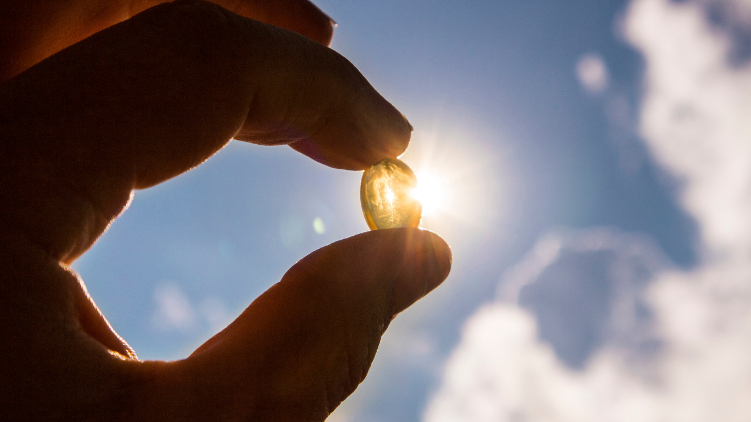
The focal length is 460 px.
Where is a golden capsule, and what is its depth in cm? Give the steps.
Pixel: (389, 195)
Edges: (382, 159), (396, 226)
Size in pixels = sqrt((396 - 382)^2 + (226 - 159)^2) = 68 px
Physical size: about 1.3 cm
Depth = focal length * physical size / size in pixels = 460 * 1.3 / 68 = 8.8 cm
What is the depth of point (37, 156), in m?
0.042
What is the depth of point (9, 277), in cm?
3.9
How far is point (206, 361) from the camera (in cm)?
4.7
